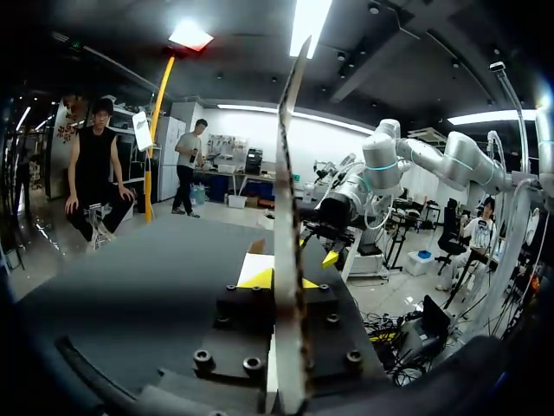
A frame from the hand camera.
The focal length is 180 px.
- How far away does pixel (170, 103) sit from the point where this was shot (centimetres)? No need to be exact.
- Around 394cm.
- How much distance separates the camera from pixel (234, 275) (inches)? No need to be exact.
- Around 16in.
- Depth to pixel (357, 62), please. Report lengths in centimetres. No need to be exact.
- Around 229cm.
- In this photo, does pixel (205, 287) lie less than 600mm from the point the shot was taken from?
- Yes.
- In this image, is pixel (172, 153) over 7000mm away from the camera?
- No.
